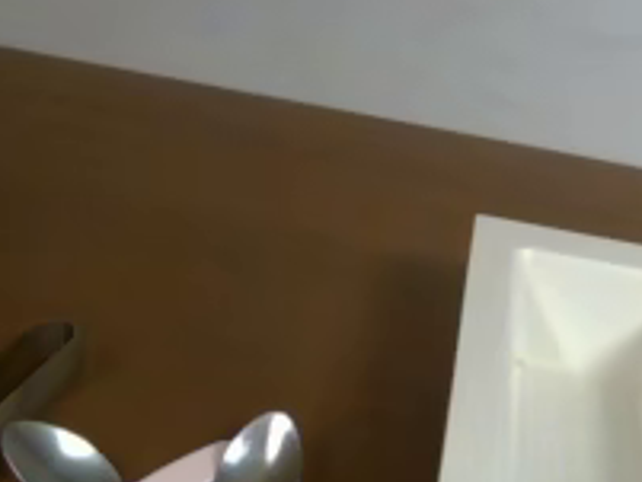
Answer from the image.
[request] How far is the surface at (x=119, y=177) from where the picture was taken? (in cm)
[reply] 52.9 cm.
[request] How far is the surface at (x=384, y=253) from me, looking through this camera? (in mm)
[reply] 488 mm.
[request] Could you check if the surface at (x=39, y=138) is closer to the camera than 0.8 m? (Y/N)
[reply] Y.
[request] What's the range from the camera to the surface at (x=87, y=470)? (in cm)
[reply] 32.8 cm.
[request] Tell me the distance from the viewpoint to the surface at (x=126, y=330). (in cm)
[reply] 41.4 cm.
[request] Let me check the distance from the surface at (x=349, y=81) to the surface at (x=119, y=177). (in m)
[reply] 0.161 m.
